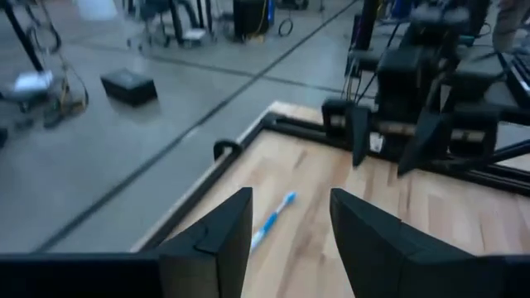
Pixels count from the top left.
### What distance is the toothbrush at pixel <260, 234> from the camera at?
1.6 feet

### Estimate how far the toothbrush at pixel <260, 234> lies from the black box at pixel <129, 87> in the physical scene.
8.4 feet

